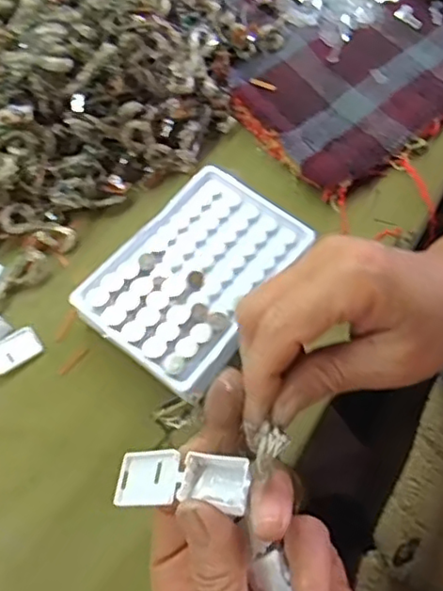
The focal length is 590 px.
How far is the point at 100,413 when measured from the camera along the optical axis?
378mm

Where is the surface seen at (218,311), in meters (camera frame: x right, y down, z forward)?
(-0.001, 0.008, 0.371)

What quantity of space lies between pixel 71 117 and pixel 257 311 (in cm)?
23.1

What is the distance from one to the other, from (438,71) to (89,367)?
1.184 ft

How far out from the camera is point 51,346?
0.401m

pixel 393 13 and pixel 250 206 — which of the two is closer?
pixel 250 206

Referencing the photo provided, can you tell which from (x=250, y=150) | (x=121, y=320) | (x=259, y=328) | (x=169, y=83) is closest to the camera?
(x=259, y=328)

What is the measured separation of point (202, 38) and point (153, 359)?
9.37 inches

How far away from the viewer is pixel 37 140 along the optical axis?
415 millimetres

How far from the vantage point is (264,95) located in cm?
46.4

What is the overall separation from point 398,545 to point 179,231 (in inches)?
10.06

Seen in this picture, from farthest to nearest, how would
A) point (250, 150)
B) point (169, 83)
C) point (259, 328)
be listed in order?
1. point (250, 150)
2. point (169, 83)
3. point (259, 328)

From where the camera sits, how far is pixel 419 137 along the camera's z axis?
0.449 meters

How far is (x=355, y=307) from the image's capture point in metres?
0.239

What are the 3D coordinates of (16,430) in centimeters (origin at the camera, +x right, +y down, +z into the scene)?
(-11.4, 7.2, 38.0)

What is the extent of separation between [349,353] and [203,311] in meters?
0.131

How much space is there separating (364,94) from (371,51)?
0.056 meters

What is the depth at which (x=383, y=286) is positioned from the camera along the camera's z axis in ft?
0.786

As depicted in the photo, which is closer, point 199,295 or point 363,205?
point 199,295

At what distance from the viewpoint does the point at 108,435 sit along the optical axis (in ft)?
1.217

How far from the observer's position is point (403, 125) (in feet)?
1.464

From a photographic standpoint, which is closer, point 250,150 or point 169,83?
point 169,83

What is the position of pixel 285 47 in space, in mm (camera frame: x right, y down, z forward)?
(54, -215, 483)
